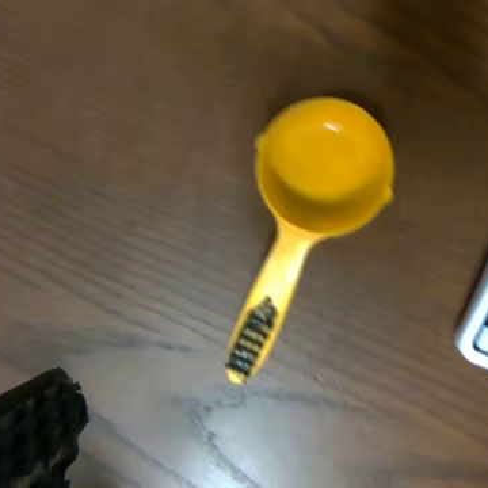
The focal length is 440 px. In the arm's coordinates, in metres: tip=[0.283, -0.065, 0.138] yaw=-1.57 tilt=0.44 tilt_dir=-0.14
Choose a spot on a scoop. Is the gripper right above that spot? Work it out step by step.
Scoop: at (315, 161)
Going straight down, the gripper lands at: (275, 304)
Error right in the image ≈ 0.020 m
Error up in the image ≈ 0.075 m
Image right, in the arm's axes = (cos(yaw), sin(yaw)) = (cos(-1.57), sin(-1.57)) = (0.001, -1.000)
Image up, in the arm's axes = (-sin(yaw), cos(yaw)) = (1.000, 0.001)
Move = error right · image right + error up · image up = 0.020 · (0.001, -1.000) + 0.075 · (1.000, 0.001) = (0.075, -0.020) m
New position = tip + move = (0.283, -0.065) + (0.075, -0.020) = (0.358, -0.085) m
Length of the move = √(0.075² + (-0.020)²) = 0.078 m
Lined up (within 0.02 m)? 0.078 ≥ 0.02, so no
